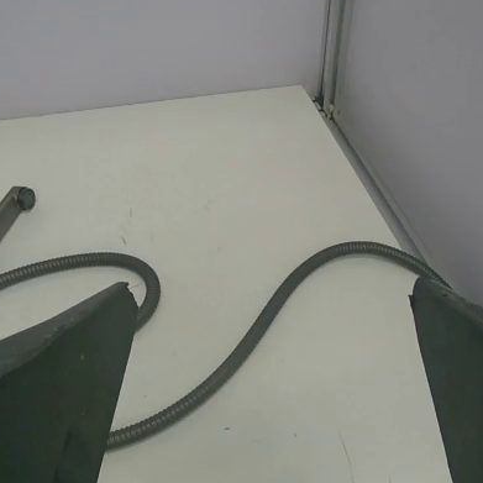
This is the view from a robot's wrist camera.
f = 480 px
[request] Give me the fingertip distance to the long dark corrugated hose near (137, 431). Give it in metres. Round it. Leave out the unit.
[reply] 0.28
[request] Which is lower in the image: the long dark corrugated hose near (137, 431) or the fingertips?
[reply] the long dark corrugated hose near (137, 431)
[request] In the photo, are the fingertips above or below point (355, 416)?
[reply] above
